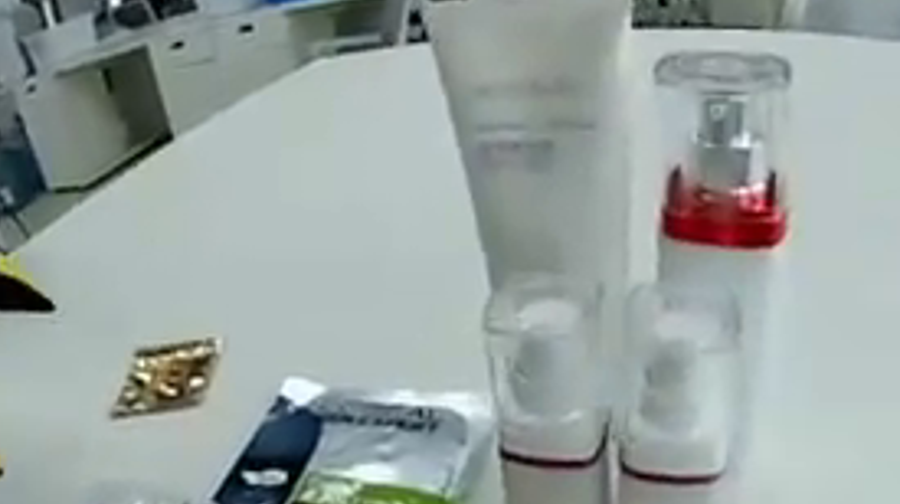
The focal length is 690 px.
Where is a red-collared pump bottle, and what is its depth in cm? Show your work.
Position in the image: (544, 325)
Opposite edges: (502, 450), (607, 444)
Span in pixels = sqrt((607 - 502)^2 + (450 - 444)^2) = 105 px
True span: about 2.7 cm
Distance = focal length * true span / span in pixels = 690 * 2.7 / 105 = 17.7 cm
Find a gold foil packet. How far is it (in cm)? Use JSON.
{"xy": [171, 374], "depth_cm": 40.1}
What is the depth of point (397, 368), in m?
0.364
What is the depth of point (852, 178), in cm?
46.6
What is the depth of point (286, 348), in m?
0.400
